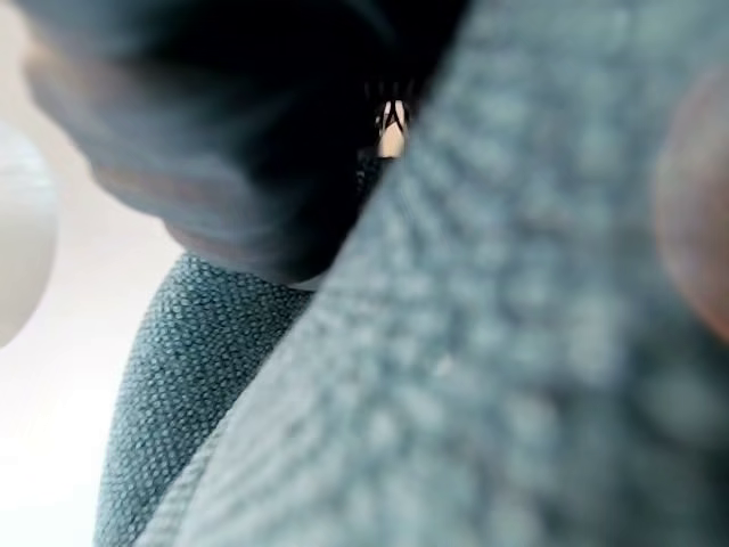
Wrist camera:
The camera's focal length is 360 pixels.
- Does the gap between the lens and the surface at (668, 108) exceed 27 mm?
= yes
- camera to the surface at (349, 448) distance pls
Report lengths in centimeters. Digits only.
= 3.9
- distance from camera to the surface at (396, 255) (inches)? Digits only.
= 1.8
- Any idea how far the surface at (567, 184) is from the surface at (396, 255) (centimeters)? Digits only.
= 2.0
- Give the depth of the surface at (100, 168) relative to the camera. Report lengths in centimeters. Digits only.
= 6.6
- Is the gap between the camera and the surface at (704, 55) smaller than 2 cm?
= no
